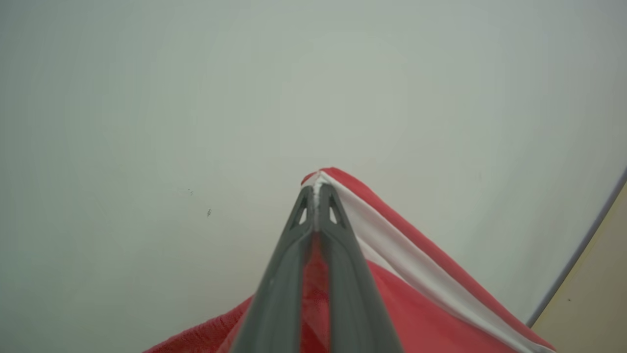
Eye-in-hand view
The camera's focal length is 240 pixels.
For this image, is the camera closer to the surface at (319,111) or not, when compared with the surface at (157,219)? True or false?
false
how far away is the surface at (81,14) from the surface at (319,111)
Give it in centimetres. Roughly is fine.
They're about 26 centimeters apart.
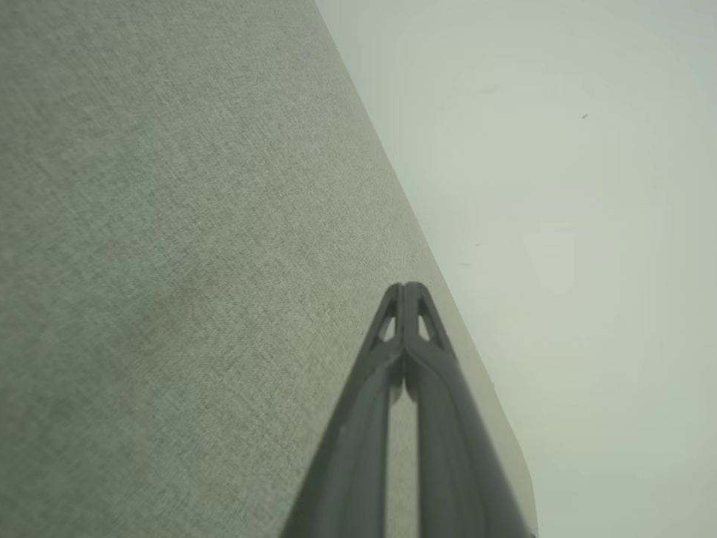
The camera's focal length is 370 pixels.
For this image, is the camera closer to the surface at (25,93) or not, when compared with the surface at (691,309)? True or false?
true
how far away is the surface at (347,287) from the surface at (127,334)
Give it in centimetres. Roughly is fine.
They're about 15 centimeters apart.
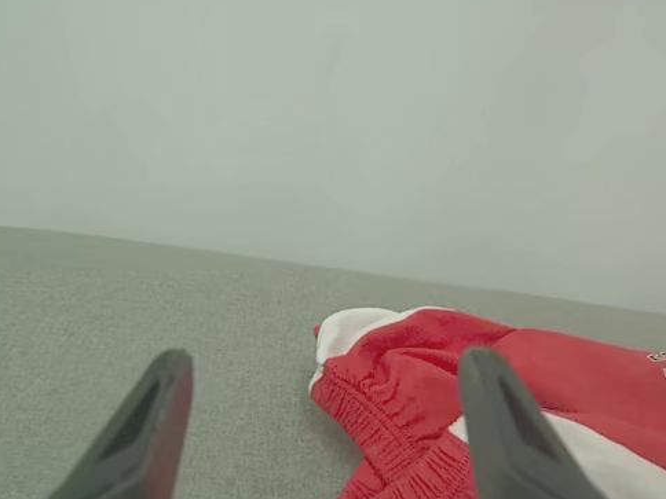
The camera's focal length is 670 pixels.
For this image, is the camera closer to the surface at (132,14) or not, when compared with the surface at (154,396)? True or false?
false
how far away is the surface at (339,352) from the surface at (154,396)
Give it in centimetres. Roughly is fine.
They're about 20 centimeters apart.
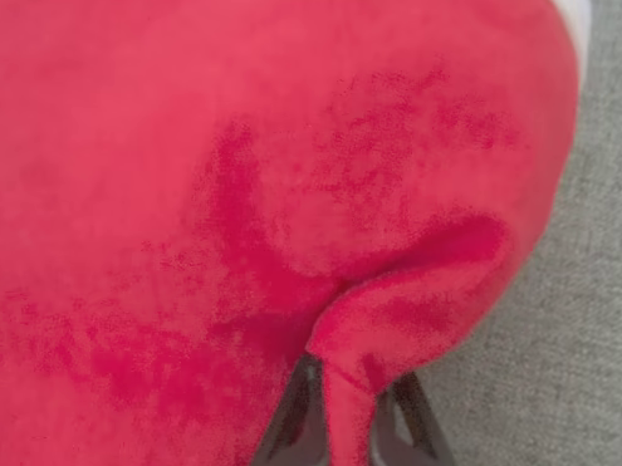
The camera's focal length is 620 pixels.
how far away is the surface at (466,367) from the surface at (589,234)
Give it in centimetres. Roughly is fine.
They're about 4 centimeters apart.
